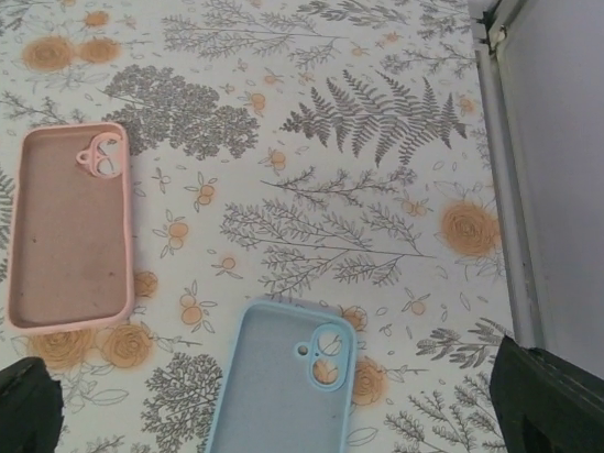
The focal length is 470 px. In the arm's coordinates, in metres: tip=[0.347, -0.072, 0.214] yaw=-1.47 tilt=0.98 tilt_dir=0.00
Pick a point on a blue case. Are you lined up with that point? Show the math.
Blue case: pixel (281, 396)
Spot straight below the gripper: (239, 449)
Offset right in the picture ≈ 0.023 m
Offset up in the picture ≈ 0.029 m
Picture right, in the arm's axes = (cos(yaw), sin(yaw)) = (cos(-1.47), sin(-1.47)) = (0.101, -0.995)
Picture up, in the arm's axes = (-sin(yaw), cos(yaw)) = (0.995, 0.101)
Move = offset right × picture right + offset up × picture up = 0.023 × (0.101, -0.995) + 0.029 × (0.995, 0.101) = (0.031, -0.020) m
New position = tip + move = (0.347, -0.072) + (0.031, -0.020) = (0.378, -0.092) m
Length of the move = √(0.031² + (-0.020)²) = 0.037 m
Lined up (within 0.02 m)? 0.037 ≥ 0.02, so no
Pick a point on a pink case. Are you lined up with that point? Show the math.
Pink case: pixel (72, 231)
Spot straight below the gripper: (239, 449)
Offset right in the picture ≈ -0.121 m
Offset up in the picture ≈ 0.130 m
Picture right, in the arm's axes = (cos(yaw), sin(yaw)) = (cos(-1.47), sin(-1.47)) = (0.101, -0.995)
Picture up, in the arm's axes = (-sin(yaw), cos(yaw)) = (0.995, 0.101)
Move = offset right × picture right + offset up × picture up = -0.121 × (0.101, -0.995) + 0.130 × (0.995, 0.101) = (0.117, 0.134) m
New position = tip + move = (0.347, -0.072) + (0.117, 0.134) = (0.464, 0.062) m
Length of the move = √(0.117² + 0.134²) = 0.178 m
Lined up (within 0.02 m)? 0.178 ≥ 0.02, so no
